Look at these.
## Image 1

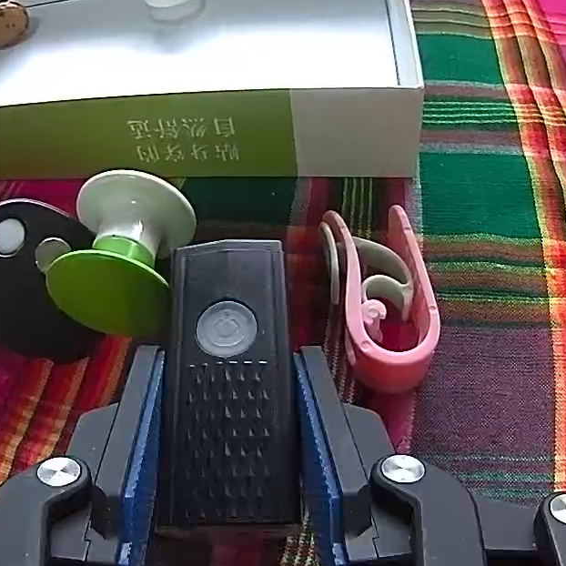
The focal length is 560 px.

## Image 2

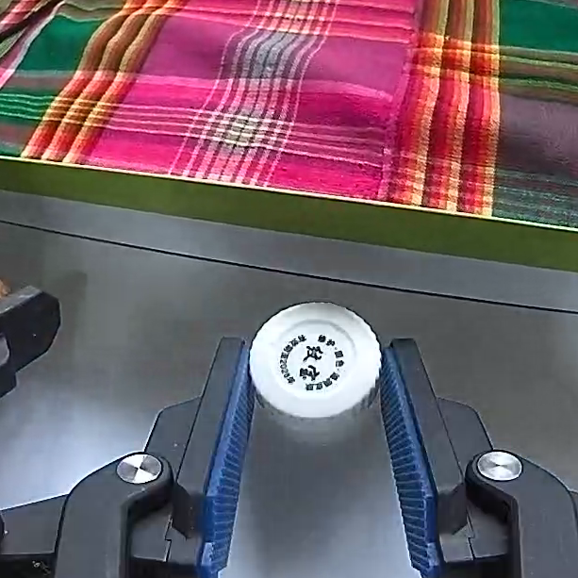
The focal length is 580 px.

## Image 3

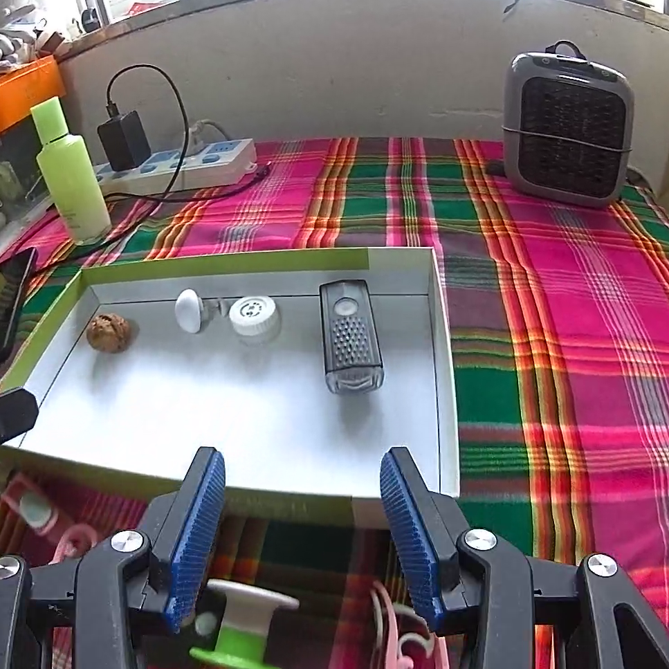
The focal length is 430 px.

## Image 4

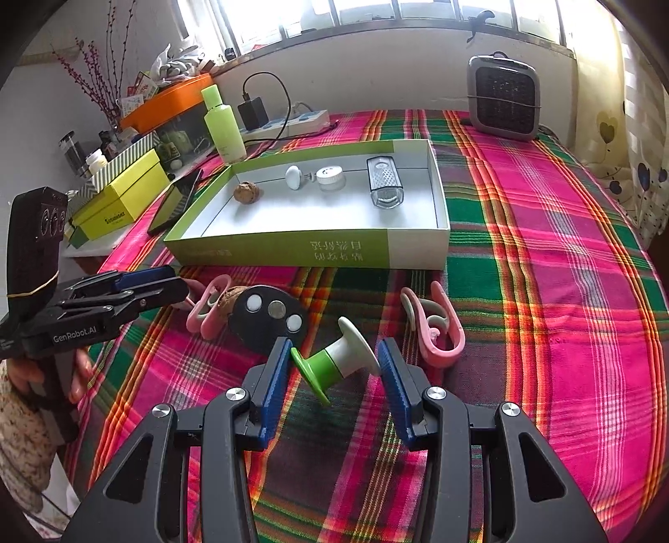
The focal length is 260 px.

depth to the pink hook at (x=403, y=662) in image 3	112 millimeters.
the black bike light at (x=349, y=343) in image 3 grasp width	26 millimeters.
